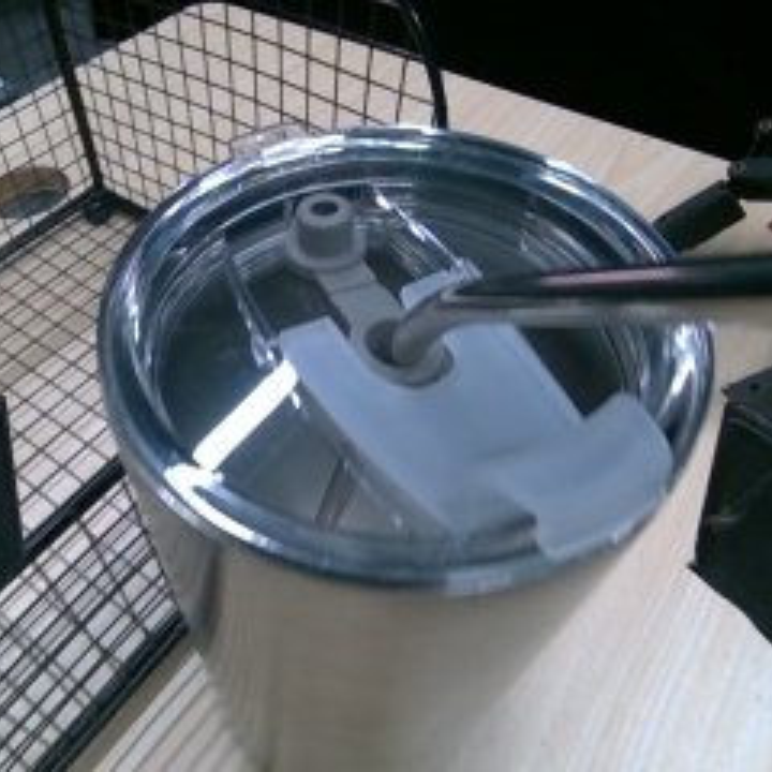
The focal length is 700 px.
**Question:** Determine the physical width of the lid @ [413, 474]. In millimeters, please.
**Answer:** 80 mm

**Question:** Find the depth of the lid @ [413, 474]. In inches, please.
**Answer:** 3.5 in

